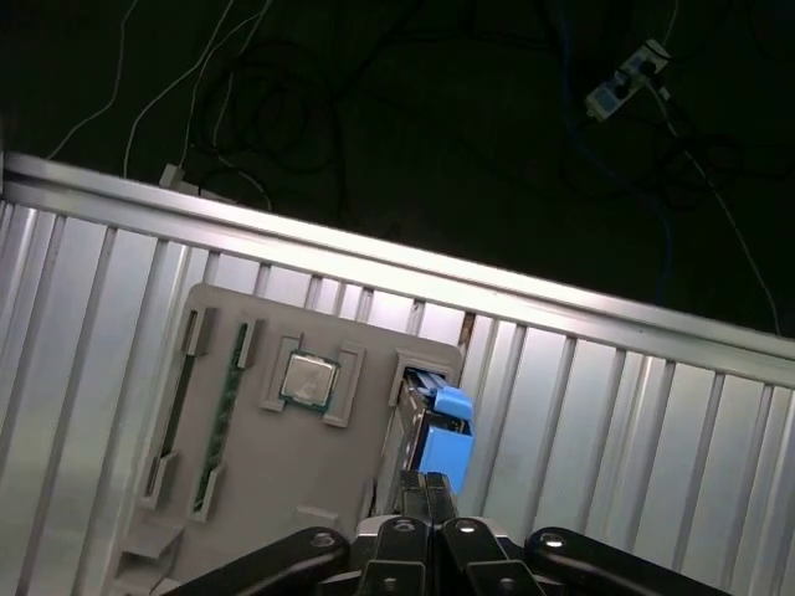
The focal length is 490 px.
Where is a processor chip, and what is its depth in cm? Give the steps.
Position in the image: (311, 378)
Opposite edges: (302, 404), (316, 356)
Size in pixels = √((316 − 302)² + (404 − 356)²) = 50 px
Real size ≈ 3.6 cm
Distance = focal length × real size / size in pixels = 490 × 3.6 / 50 = 35.3 cm
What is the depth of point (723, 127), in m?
1.217
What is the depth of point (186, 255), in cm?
37.2
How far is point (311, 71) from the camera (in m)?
1.215
